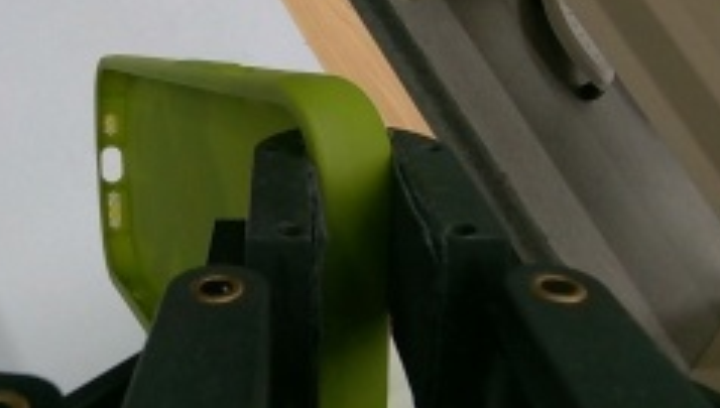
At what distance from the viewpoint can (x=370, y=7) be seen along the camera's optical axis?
1640 mm

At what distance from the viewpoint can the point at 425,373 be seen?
80 millimetres

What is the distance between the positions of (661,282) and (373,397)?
1893 mm

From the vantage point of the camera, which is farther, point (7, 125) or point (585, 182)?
point (585, 182)

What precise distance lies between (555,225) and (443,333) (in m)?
1.664

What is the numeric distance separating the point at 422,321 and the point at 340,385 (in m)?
0.018

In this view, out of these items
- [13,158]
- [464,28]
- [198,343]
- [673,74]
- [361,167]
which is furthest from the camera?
[464,28]

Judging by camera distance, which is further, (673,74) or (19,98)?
(673,74)

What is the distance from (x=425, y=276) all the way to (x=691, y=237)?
6.973ft

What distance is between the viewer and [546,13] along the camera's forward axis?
2.085 m

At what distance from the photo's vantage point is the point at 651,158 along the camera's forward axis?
2.060 m

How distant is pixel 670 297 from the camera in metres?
1.808

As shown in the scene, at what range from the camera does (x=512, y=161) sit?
1.693 m

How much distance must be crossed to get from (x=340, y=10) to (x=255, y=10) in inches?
4.26

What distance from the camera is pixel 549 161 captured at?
1776 millimetres

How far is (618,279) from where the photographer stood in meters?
1.721

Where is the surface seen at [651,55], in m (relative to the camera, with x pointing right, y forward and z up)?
(0.592, 1.388, 0.306)

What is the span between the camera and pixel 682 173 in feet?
6.929

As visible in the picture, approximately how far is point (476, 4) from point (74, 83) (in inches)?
66.24

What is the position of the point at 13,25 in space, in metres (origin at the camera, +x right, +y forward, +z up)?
(-0.212, 0.373, 0.109)

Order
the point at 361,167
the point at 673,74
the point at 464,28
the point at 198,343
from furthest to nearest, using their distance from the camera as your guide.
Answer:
the point at 464,28, the point at 673,74, the point at 361,167, the point at 198,343

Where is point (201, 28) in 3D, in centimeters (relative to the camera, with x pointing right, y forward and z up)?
(-11.5, 45.6, 12.6)

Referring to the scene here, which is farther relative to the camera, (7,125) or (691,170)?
(691,170)
